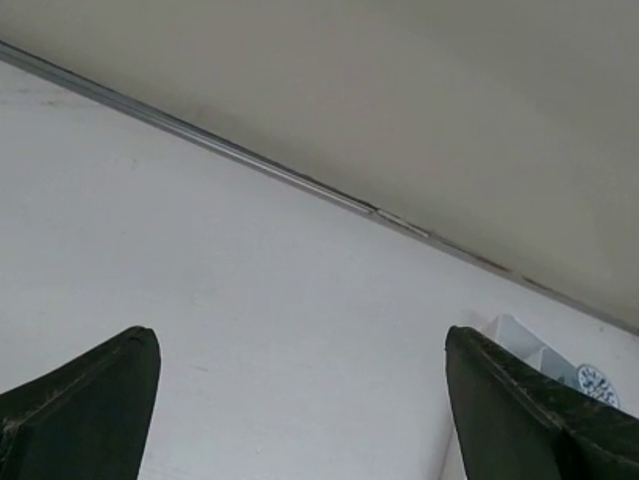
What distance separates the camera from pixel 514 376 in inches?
4.15

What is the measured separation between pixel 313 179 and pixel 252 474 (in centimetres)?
38.6

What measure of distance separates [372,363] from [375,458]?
0.101 m

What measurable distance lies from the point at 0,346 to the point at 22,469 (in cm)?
39.6

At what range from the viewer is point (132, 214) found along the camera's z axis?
0.566 meters

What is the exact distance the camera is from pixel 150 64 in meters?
0.647

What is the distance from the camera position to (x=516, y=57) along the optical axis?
2.108 ft

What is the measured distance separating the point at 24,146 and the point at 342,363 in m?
0.353

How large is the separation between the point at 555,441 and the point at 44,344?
1.437 feet

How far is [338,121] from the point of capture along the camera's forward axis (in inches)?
27.47

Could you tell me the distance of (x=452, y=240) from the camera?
2.727 ft

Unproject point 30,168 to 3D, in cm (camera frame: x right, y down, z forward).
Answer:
(-25.4, -6.3, 54.1)

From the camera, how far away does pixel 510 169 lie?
0.746m

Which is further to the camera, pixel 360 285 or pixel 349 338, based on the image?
pixel 360 285

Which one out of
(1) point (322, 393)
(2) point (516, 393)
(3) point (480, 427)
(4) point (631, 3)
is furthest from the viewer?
(4) point (631, 3)

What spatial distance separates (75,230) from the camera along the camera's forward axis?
52.3 cm

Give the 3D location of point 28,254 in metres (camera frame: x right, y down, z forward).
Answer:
(-0.231, 0.012, 0.486)

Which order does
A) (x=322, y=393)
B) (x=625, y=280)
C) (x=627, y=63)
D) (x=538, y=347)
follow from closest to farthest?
(x=322, y=393), (x=627, y=63), (x=538, y=347), (x=625, y=280)

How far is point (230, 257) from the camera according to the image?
0.596 meters

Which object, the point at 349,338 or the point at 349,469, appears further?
the point at 349,338

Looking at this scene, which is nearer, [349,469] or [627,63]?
[349,469]

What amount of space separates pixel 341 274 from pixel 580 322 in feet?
1.345

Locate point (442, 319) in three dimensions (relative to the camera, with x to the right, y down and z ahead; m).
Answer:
(0.143, 0.093, 0.705)
